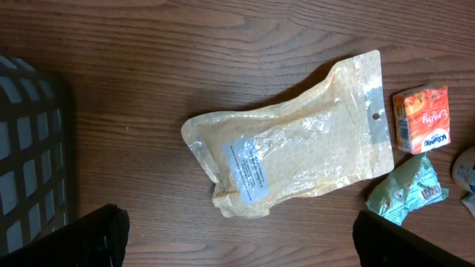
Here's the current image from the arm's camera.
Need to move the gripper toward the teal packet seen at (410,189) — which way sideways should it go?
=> right
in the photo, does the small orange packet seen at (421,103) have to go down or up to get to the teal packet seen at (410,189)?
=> down
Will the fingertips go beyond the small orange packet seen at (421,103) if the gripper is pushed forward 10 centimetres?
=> no
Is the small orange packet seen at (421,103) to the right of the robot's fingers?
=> yes
